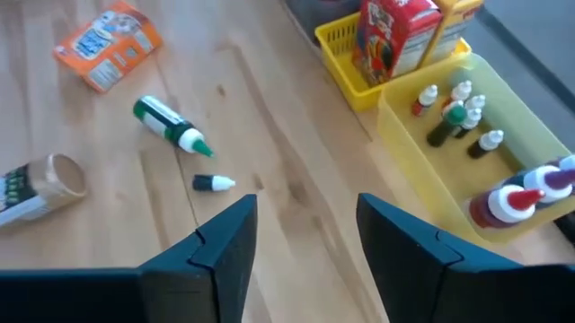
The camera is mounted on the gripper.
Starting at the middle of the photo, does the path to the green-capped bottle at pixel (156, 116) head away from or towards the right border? away from
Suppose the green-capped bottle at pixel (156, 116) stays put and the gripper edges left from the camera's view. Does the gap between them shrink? yes
